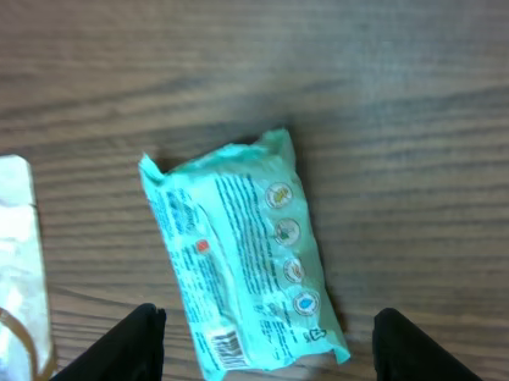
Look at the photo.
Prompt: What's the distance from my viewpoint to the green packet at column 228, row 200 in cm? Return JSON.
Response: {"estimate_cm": 18.0}

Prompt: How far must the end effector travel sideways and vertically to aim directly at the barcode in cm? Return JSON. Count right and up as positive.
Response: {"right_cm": -2.6, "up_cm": -8.4}

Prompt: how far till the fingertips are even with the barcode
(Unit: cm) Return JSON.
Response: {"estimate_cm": 7.4}

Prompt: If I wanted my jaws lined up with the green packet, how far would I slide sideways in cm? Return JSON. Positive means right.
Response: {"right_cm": -2.3}

